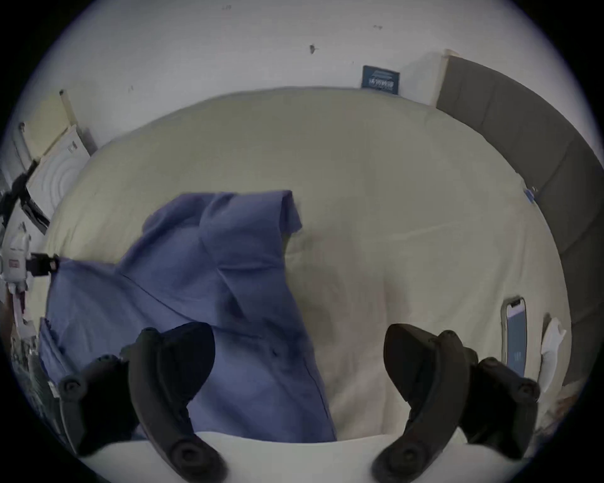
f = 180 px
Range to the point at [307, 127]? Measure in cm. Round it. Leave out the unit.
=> 29
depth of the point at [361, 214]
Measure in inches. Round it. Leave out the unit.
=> 7
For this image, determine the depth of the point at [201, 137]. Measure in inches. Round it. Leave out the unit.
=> 12
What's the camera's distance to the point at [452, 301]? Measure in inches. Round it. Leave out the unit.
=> 5
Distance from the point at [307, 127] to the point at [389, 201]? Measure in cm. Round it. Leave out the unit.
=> 21
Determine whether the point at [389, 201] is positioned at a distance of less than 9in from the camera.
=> yep
